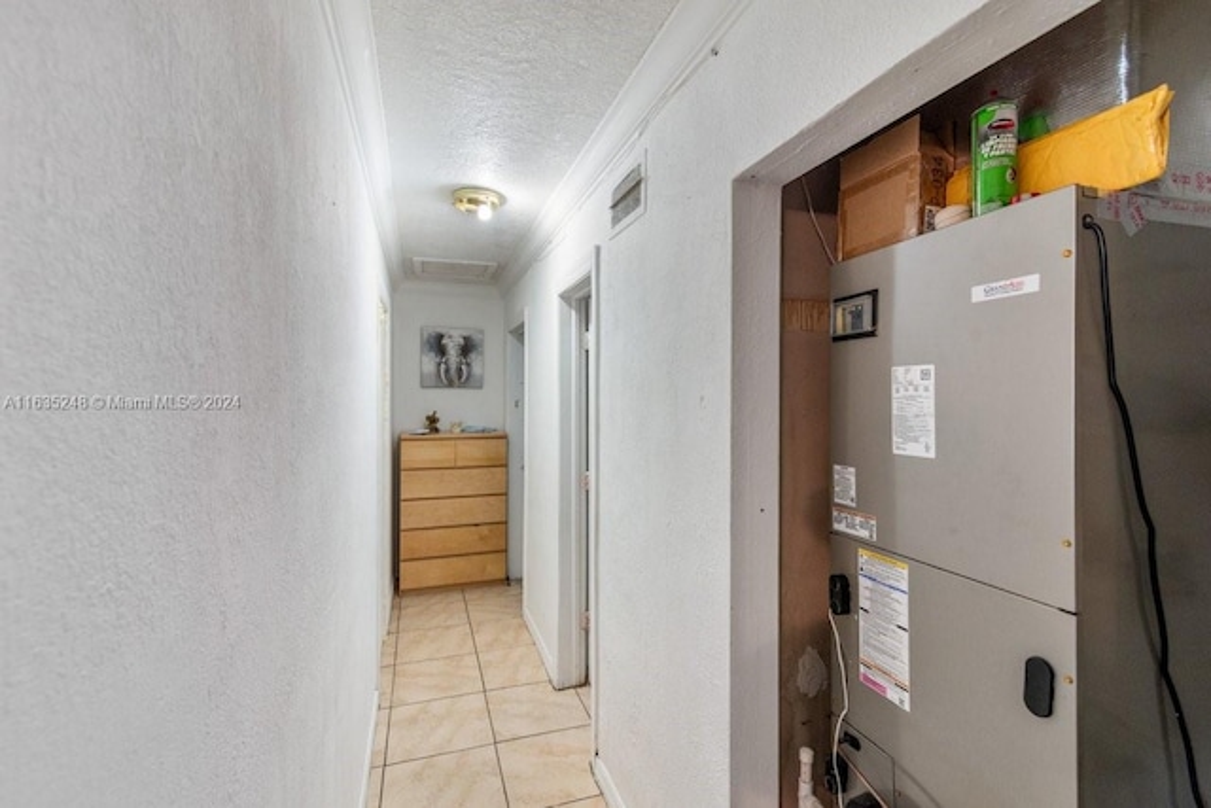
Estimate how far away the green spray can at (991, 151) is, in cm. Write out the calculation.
Edges: (993, 100), (993, 210)
Physical size ≈ 20.8 cm
Size in the image = 210 - 100 = 110 px
Focal length ≈ 530 px
Depth = focal length × physical size / size in the image = 530 × 20.8 / 110 = 100.2 cm
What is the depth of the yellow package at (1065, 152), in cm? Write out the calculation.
Edges: (947, 205), (1171, 113)
Physical size ≈ 40.4 cm
Size in the image = √((1171 - 947)² + (205 - 113)²) = 242 px
Depth = focal length × physical size / size in the image = 530 × 40.4 / 242 = 88.5 cm
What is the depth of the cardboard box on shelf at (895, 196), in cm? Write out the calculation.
Edges: (919, 115), (838, 260)
Physical size ≈ 38.0 cm
Size in the image = √((919 - 838)² + (260 - 115)²) = 166 px
Depth = focal length × physical size / size in the image = 530 × 38.0 / 166 = 121.3 cm
